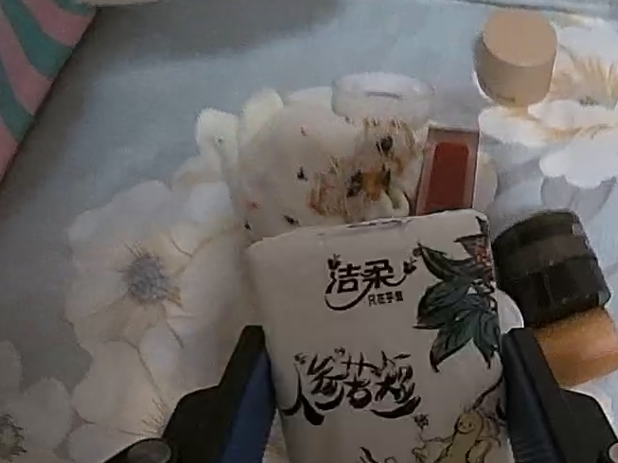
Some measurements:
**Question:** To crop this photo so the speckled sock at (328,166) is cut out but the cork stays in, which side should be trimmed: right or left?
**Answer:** left

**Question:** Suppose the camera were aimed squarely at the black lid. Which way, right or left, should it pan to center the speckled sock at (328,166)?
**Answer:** left

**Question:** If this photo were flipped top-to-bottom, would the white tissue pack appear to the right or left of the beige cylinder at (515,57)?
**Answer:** left

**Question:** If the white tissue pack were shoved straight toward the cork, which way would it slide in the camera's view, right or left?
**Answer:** right

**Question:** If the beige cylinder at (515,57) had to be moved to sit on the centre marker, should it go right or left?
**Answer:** left

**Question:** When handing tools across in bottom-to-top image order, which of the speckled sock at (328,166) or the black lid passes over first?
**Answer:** the black lid

